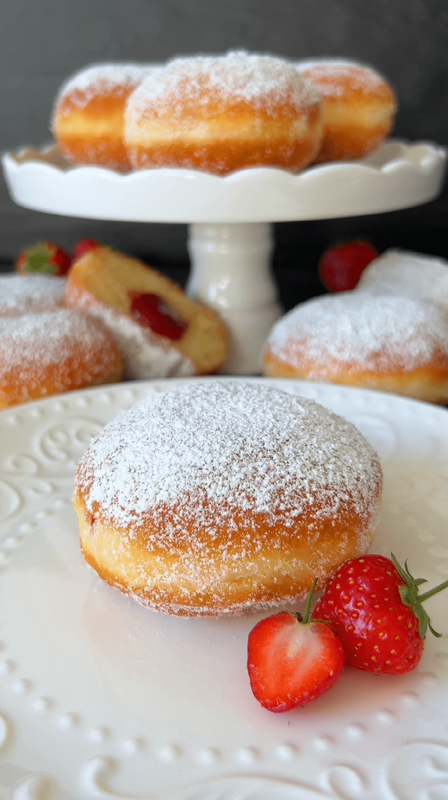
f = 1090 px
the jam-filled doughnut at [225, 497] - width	87 mm
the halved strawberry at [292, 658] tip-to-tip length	35 mm
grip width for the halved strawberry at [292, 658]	25 mm
